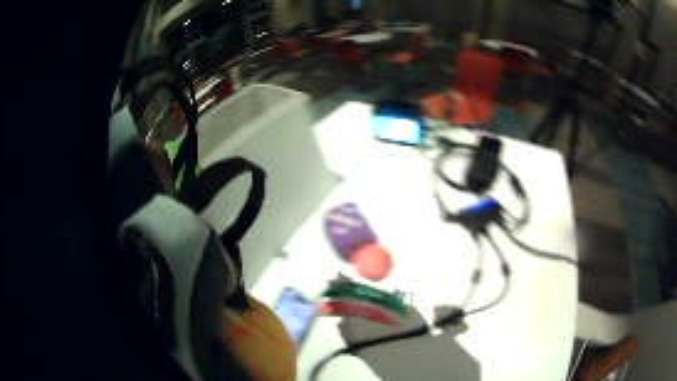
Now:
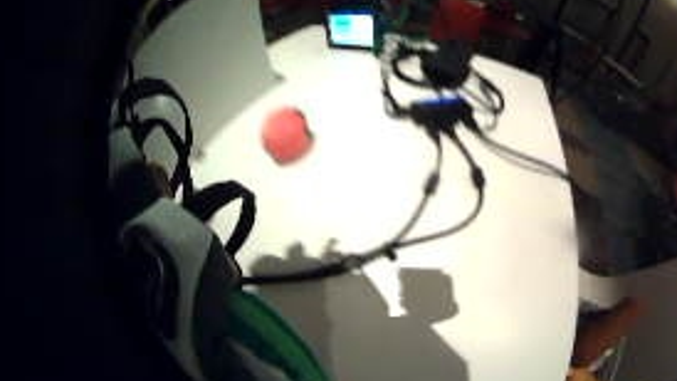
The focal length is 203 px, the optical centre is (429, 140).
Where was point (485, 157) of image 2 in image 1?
[511, 250]
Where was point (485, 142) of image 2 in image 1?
[512, 239]
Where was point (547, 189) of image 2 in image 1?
[556, 270]
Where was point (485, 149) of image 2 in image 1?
[511, 244]
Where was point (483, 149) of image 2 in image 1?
[509, 244]
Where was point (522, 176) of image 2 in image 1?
[538, 263]
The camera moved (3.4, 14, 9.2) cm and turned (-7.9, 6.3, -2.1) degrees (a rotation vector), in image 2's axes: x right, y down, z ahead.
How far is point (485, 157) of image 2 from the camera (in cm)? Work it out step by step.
In image 1: (511, 250)
Lens distortion: too large to triangulate
Depth ≈ 26.3 cm
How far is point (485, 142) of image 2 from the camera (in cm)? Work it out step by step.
In image 1: (512, 239)
Lens distortion: too large to triangulate
Depth ≈ 28.0 cm
